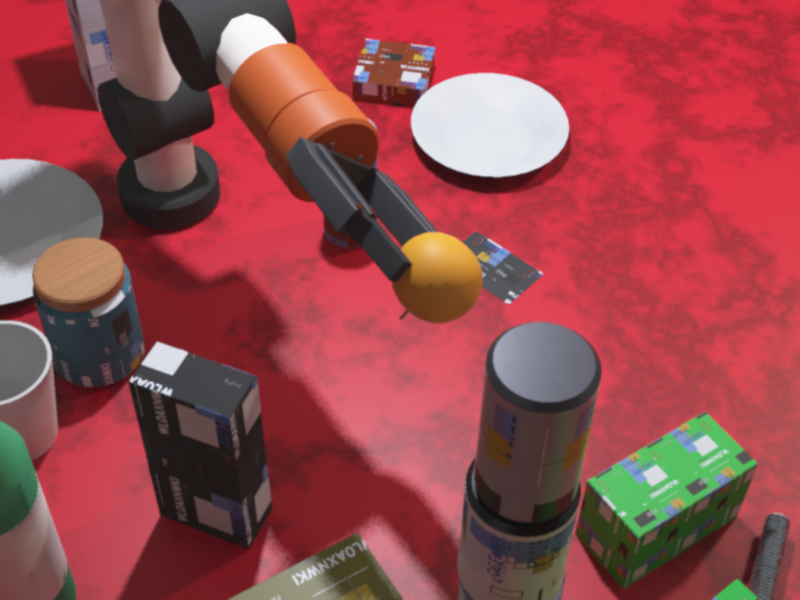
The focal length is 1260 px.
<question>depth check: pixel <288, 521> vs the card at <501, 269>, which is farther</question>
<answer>card at <501, 269></answer>
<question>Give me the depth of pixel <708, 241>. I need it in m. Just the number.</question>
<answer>1.259</answer>
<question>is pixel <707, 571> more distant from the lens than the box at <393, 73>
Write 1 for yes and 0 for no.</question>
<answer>0</answer>
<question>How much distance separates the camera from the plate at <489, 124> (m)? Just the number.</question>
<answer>1.367</answer>
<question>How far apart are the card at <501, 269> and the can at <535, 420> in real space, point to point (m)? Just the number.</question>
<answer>0.536</answer>
